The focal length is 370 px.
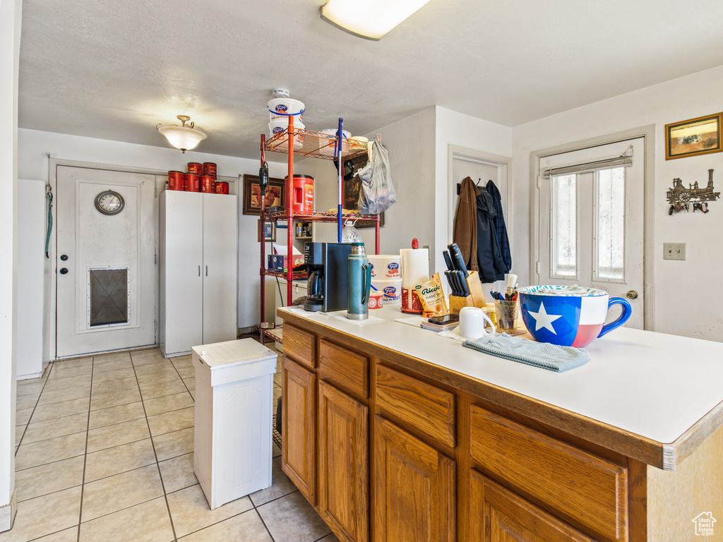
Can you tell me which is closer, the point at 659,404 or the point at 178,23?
the point at 659,404

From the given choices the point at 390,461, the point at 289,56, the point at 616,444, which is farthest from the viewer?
the point at 289,56

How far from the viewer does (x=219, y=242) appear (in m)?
4.34

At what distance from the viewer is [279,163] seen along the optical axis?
5211 mm

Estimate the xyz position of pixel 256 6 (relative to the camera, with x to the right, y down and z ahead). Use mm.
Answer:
(-511, -1290, 1786)

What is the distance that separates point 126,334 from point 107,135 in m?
2.20

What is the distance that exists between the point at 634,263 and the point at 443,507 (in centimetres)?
270

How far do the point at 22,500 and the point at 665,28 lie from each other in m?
4.05

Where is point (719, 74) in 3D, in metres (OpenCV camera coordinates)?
(2.29, -1.26, 2.34)

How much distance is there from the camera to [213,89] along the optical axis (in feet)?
8.91

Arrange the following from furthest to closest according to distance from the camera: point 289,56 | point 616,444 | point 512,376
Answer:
1. point 289,56
2. point 512,376
3. point 616,444

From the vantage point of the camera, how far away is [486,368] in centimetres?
84

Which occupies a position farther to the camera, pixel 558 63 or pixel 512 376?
pixel 558 63

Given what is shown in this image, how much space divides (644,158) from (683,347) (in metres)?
2.30

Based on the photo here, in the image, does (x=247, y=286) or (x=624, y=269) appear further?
(x=247, y=286)

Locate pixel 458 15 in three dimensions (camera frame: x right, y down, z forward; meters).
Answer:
(0.49, -1.30, 1.85)

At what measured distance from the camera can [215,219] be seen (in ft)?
14.0

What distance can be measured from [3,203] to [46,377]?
2.63m

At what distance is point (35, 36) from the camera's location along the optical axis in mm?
2049

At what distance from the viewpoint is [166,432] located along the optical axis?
2.41 metres

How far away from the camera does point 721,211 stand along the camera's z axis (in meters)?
2.34

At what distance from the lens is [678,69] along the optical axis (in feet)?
7.87

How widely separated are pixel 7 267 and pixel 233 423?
118 cm
